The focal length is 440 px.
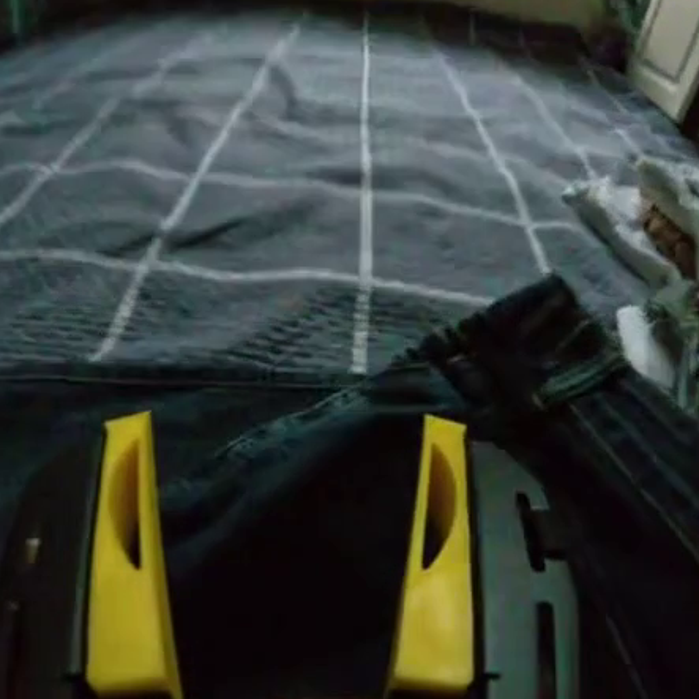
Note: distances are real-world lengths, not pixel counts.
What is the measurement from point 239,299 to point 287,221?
194mm

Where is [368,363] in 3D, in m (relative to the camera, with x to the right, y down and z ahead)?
(0.023, 0.016, 0.525)

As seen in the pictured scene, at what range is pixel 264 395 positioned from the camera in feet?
1.546

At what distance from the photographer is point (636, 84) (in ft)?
6.061

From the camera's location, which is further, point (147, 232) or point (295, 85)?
point (295, 85)

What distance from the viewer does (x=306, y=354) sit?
1.706 ft

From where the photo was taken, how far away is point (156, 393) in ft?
1.470

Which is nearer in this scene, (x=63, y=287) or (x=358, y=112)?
(x=63, y=287)

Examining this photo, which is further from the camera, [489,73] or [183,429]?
[489,73]

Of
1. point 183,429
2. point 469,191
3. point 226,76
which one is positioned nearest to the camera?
point 183,429

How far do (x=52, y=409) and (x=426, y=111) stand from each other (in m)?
1.139

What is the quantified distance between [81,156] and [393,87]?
2.971 feet

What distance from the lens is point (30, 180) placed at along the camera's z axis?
704mm

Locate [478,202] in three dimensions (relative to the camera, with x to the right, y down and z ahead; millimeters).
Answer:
(247, -282, 819)

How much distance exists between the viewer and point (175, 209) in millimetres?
681

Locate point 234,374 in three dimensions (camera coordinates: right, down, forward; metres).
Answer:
(-0.128, 0.026, 0.484)

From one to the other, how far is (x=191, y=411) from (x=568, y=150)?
47.41 inches

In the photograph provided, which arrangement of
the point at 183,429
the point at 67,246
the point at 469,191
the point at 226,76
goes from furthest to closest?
the point at 226,76 > the point at 469,191 > the point at 67,246 > the point at 183,429

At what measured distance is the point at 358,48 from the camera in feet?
5.046

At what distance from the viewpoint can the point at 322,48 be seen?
147.4 cm

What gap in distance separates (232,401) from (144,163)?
1.934ft

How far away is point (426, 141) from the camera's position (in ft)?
3.234

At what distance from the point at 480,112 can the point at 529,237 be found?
649 millimetres
